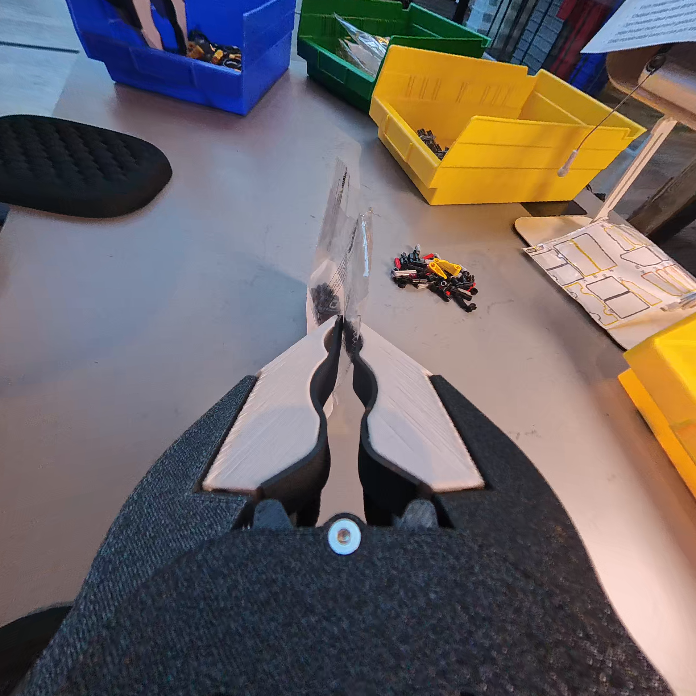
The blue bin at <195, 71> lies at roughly 371 mm from the camera.
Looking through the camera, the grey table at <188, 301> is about 233 mm away.
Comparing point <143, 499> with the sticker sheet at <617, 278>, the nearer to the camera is point <143, 499>.
